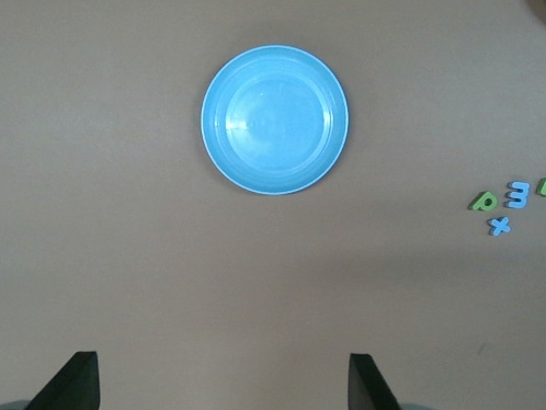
Question: Estimate the real-world distance between the spot at pixel column 138, row 66 and the spot at pixel column 492, row 263. I need it in cm. No need to be exact. Just the number.
Answer: 58

Question: Taking 100 centimeters as the threshold, is the spot at pixel column 492, row 263 beyond it from the camera?
Answer: No

Question: What's the depth to the spot at pixel column 181, row 145? I need it in cm. No need to be exact. Just the number.
Answer: 61

Question: Estimate the distance that separates the spot at pixel column 181, row 145 and the spot at pixel column 521, row 345. I need it in cm. No need to be exact. Just the number.
Answer: 59

Question: Checking: how far is the spot at pixel column 521, row 345 from my camera right now? I need it in cm. No need to be exact. Just the number.
Answer: 65

